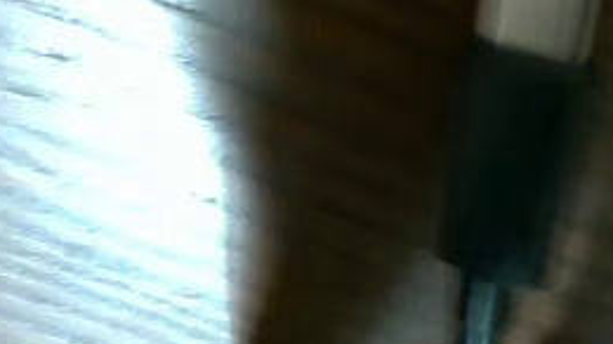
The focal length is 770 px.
In this photo, of the spot at pixel (357, 5) and the spot at pixel (133, 307), the more distant one is the spot at pixel (133, 307).
The 3D distance between the spot at pixel (133, 307) and the spot at pixel (385, 201) comes to 0.032 m.
The direct distance between the spot at pixel (104, 156) and the spot at pixel (524, 262) works out to 0.043 m.
The direct distance between the spot at pixel (427, 286) and the spot at pixel (357, 5) works out to 0.033 m.
The depth at the spot at pixel (104, 156) is 0.078 m.
The distance from the camera to the spot at pixel (215, 213) is 0.081 m.
